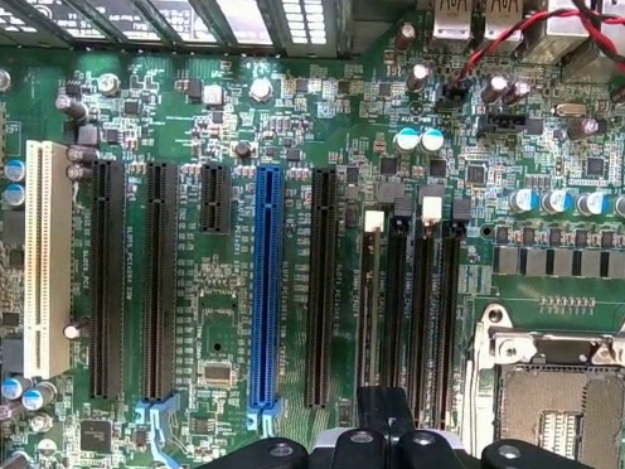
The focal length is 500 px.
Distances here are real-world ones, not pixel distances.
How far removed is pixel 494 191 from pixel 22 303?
189mm

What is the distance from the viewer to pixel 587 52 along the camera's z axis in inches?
6.52

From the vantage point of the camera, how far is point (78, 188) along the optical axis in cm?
19.6

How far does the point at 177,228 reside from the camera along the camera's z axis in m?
0.196

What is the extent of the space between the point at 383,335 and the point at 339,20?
11.2 cm

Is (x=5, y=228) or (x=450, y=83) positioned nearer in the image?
(x=450, y=83)

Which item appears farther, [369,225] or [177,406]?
[177,406]

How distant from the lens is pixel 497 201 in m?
0.188

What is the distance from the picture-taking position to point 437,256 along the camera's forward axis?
0.188 meters

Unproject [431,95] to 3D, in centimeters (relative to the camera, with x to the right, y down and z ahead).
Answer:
(4.6, -5.3, 19.0)

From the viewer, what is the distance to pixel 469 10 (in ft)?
0.570

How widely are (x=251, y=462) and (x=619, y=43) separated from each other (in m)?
0.166

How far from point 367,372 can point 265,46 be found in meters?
0.128

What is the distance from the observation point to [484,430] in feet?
0.612

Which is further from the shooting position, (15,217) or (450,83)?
(15,217)

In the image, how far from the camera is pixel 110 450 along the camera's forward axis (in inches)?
7.75

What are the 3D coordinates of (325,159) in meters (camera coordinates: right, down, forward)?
(0.005, -0.029, 0.193)

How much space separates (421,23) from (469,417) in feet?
0.499

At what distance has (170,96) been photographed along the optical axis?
196 mm

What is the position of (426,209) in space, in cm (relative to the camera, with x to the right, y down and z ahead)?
(4.0, -0.8, 17.2)

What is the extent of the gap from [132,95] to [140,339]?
0.094 meters
